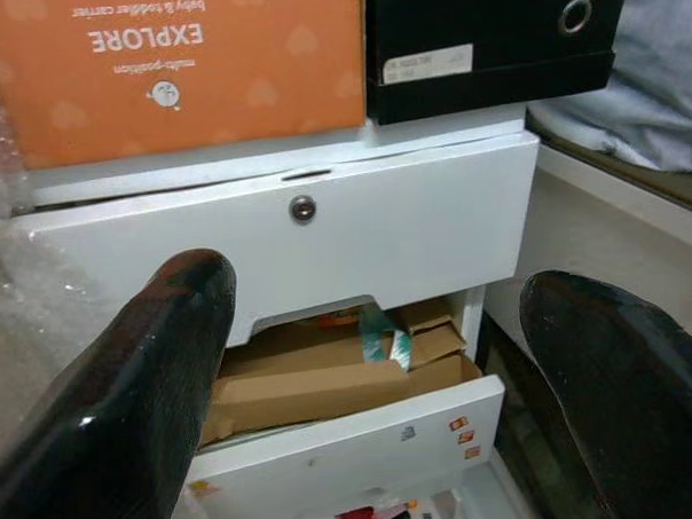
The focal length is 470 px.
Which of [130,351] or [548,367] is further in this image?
[548,367]

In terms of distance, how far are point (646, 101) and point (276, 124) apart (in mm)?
327

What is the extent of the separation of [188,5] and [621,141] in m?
0.389

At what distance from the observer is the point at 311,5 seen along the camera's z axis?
0.977ft

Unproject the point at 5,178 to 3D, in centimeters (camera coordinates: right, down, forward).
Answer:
(-21.7, -5.2, 29.8)

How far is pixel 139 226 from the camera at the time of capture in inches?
12.99

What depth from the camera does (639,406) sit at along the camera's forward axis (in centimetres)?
6.5

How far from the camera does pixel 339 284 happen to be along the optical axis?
41.0cm

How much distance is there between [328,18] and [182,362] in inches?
11.46

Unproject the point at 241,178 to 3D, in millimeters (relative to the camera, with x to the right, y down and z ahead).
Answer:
(-80, -62, 355)

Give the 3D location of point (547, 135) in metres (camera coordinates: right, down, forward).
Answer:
(0.200, -0.123, 0.458)

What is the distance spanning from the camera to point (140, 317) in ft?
0.224

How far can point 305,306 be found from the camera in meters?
0.414

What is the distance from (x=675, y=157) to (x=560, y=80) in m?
0.139

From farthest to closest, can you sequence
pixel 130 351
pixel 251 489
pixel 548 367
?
pixel 251 489 > pixel 548 367 > pixel 130 351

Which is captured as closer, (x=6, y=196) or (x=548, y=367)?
(x=548, y=367)

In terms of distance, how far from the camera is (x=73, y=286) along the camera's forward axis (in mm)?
338

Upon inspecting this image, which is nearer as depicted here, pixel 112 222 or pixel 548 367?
pixel 548 367

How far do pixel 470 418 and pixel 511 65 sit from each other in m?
0.394

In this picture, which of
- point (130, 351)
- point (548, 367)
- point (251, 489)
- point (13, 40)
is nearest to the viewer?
point (130, 351)

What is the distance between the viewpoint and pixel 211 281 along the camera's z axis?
8.6 cm

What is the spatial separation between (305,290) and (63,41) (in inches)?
9.48

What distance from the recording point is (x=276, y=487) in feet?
1.725
